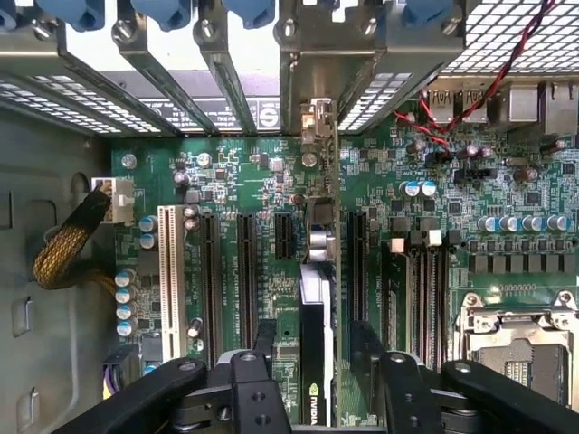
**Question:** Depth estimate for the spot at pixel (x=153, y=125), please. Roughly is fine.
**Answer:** 17 centimeters

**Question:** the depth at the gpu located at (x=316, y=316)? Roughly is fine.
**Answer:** 14 centimeters

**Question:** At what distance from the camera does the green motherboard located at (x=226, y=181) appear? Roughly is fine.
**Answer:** 20 centimeters

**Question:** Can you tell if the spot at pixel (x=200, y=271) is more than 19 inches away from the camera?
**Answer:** No

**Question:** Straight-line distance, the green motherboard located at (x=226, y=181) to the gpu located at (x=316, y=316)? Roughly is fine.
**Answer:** 10 centimeters

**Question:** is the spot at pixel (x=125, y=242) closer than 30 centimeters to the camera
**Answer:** Yes

